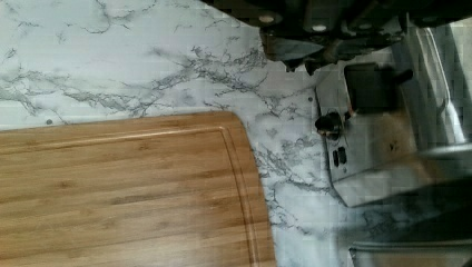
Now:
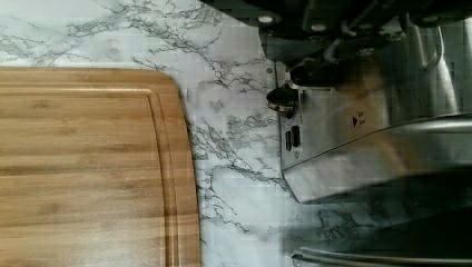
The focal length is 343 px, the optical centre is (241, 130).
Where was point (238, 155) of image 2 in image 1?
[293, 171]
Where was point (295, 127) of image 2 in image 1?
[341, 148]
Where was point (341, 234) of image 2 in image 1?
[383, 230]
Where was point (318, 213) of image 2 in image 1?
[363, 214]
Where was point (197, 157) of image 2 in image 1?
[261, 176]
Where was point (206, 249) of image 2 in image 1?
[277, 249]
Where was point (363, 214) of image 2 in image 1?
[400, 212]
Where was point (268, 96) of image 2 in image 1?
[316, 123]
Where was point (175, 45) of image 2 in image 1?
[234, 87]
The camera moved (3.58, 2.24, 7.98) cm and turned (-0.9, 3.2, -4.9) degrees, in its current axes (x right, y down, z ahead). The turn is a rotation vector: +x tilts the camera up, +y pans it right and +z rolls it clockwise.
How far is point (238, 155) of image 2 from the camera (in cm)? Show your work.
In image 1: (293, 171)
Lens distortion: small
With the camera's turn undone = (293, 171) rotated by (0.9, -3.2, 4.9) degrees = (270, 169)
Shift in x = 270 - 238 = 32 px
Pixels from centre = 270 - 241 = 29 px
Depth = (focal length * move right - pixels from centre * move ahead) / shift = (343 * 3.58 - 29 * 7.98) / 32 = (1227.94 - 231.42) / 32 = 996.52 / 32 = 31.1 cm
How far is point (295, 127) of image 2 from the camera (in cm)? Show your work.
In image 1: (341, 148)
Lens distortion: small
With the camera's turn undone = (341, 148) rotated by (0.9, -3.2, 4.9) degrees = (319, 150)
Shift in x = 319 - 295 = 24 px
Pixels from centre = 319 - 241 = 78 px
Depth = (focal length * move right - pixels from centre * move ahead) / shift = (343 * 3.58 - 78 * 7.98) / 24 = (1227.94 - 622.44) / 24 = 605.5 / 24 = 25.2 cm
